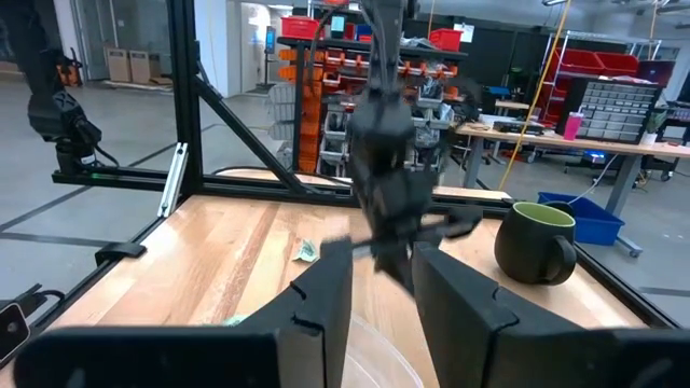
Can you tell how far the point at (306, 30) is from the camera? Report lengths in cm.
232.5 centimetres.

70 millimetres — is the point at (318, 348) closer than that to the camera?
Yep.

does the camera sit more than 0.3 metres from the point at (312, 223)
Yep.

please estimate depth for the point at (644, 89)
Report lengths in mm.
2203 millimetres.

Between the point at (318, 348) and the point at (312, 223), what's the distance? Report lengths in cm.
59.0 centimetres.

